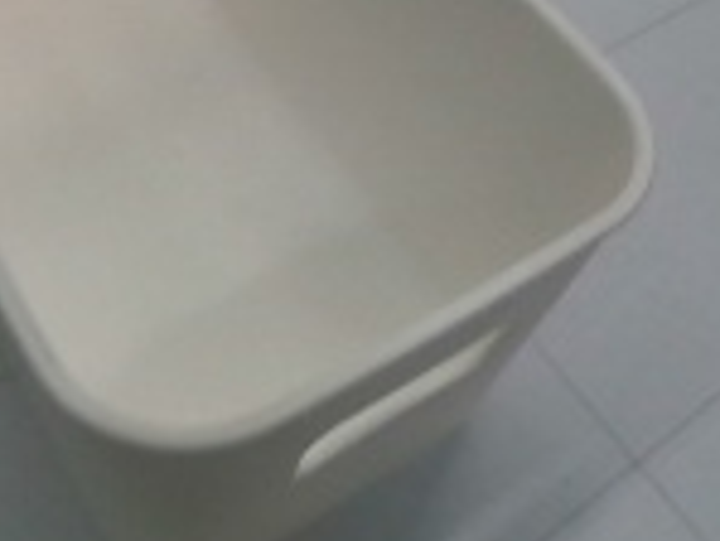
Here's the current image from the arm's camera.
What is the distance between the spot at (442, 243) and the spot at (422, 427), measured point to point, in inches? 1.8 inches.
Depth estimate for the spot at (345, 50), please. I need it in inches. 9.1 inches.
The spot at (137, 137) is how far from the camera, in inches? 10.2 inches.
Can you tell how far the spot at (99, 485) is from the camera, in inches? 6.4 inches.
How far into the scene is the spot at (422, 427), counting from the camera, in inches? 8.1 inches.
